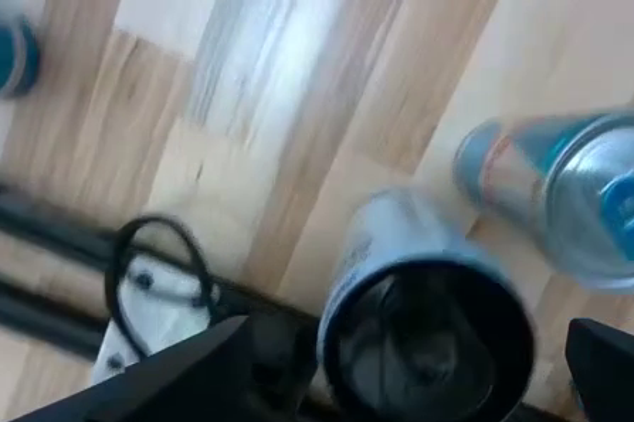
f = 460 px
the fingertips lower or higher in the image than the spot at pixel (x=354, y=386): higher
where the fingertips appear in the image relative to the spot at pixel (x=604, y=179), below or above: below
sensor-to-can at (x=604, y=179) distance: 12.5 cm
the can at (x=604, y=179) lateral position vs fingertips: 5.5 cm to the right
